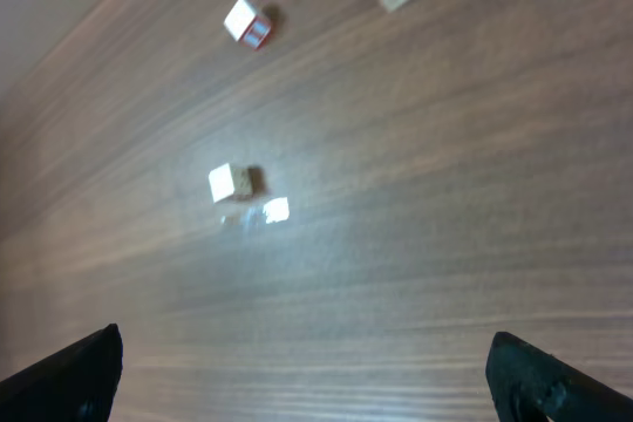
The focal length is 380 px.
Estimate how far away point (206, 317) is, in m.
0.435
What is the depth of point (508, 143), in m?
0.272
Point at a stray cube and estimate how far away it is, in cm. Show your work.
Position in the image: (231, 186)
Endpoints: (209, 184), (250, 179)
Span in the image = √((250 − 209)² + (184 − 179)²) = 41 px
Actual span ≈ 4.2 cm
Depth = focal length × actual span ÷ span in the image = 380 × 4.2 ÷ 41 = 38.9 cm
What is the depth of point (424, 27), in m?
0.304
